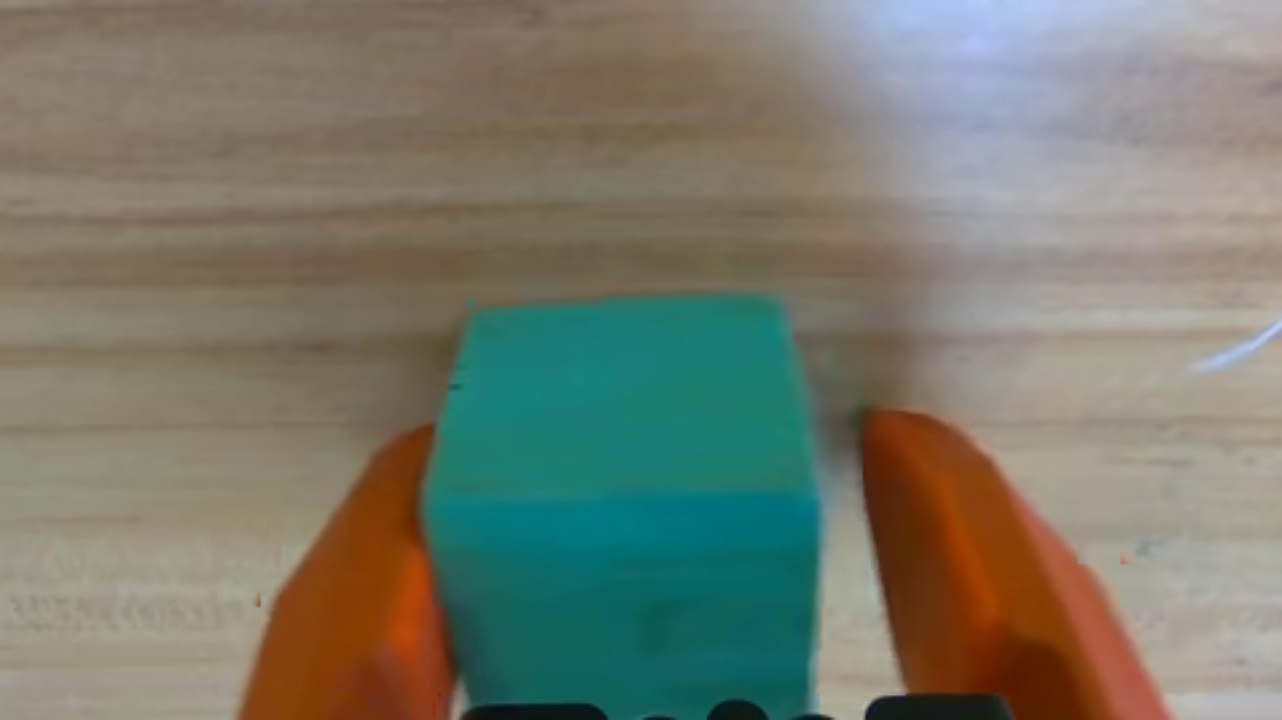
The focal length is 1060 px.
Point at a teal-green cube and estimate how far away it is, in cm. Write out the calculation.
Position in the image: (619, 506)
Opposite edges: (426, 523), (818, 508)
Span in pixels = √((818 − 426)² + (523 − 508)²) = 392 px
Real span ≈ 3.9 cm
Distance from the camera = focal length × real span ÷ span in pixels = 1060 × 3.9 ÷ 392 = 10.5 cm
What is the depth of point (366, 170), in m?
0.13
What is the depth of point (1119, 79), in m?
0.12
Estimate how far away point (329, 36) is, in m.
0.12
